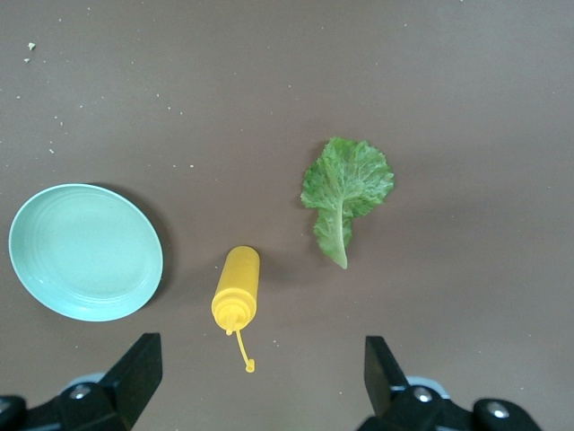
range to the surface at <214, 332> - 21 inches
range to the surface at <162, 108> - 17 inches
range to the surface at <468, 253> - 20 inches
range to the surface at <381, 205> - 19 inches
